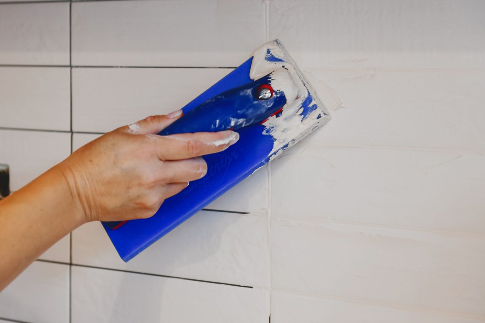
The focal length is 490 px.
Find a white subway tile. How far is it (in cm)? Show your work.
Pixel: (191, 250)
Endpoints: (72, 250), (268, 248)
Apparent size = √((268 − 72)² + (250 − 248)²) = 196 px
Physical size ≈ 25.4 cm
Distance from the camera = focal length × physical size ÷ apparent size = 490 × 25.4 ÷ 196 = 63.5 cm
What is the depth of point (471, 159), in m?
0.55
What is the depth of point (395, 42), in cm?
55.1
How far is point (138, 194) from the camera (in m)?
0.48
